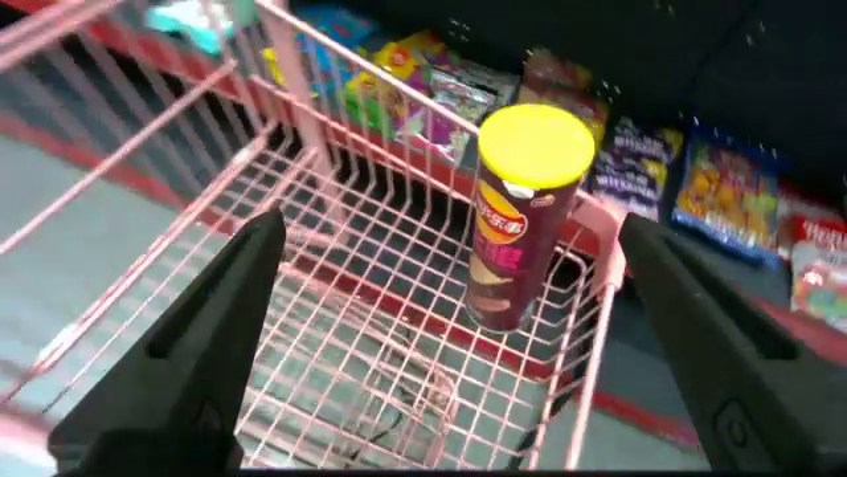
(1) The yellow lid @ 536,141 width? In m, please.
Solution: I'd estimate 0.07 m.
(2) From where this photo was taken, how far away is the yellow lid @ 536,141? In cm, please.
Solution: 26 cm, roughly.
